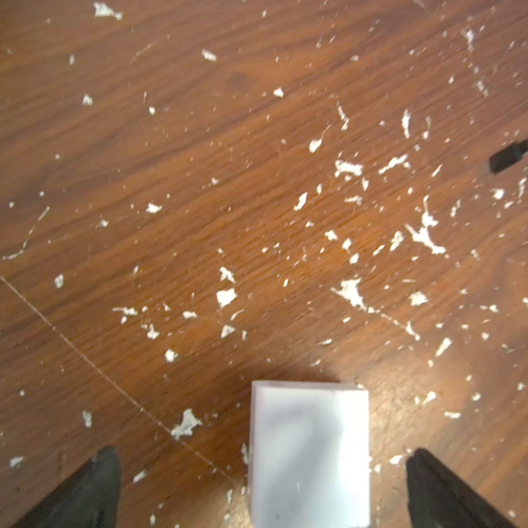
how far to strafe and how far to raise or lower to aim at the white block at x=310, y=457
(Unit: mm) Right: 20 mm; down: 21 mm
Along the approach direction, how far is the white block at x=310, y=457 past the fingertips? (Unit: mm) 14 mm
